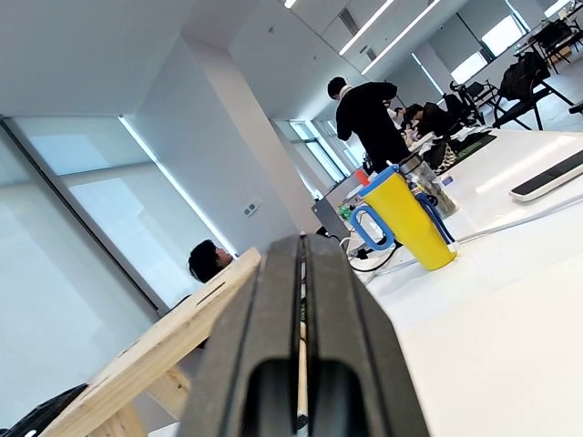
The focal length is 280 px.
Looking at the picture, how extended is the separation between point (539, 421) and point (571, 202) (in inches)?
13.99

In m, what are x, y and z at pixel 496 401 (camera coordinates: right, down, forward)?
(0.179, 0.152, 0.244)

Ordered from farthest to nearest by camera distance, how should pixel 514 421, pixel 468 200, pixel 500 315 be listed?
pixel 468 200 > pixel 500 315 > pixel 514 421

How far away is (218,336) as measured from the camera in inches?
2.47

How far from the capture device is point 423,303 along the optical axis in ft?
1.487

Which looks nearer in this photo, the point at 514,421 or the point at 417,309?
the point at 514,421

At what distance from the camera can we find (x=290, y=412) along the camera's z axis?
0.197 feet

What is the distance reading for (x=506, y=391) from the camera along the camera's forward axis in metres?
0.246

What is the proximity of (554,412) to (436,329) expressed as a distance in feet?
0.573

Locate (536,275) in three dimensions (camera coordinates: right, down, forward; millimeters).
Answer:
(296, 53, 338)

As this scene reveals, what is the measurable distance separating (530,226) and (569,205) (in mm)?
56

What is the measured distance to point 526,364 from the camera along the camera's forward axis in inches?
9.96

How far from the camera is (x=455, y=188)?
855 mm

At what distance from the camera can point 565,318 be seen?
0.868ft

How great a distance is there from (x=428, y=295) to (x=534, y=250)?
157 millimetres

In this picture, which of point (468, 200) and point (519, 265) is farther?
point (468, 200)

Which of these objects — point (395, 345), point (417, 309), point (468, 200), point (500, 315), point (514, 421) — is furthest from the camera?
point (468, 200)

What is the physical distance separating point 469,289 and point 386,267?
0.285 meters

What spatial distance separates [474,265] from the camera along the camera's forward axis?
44.8 centimetres

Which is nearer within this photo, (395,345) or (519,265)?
(395,345)

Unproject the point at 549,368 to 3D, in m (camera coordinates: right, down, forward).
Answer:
(0.220, 0.118, 0.235)

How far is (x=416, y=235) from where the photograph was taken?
0.504 m
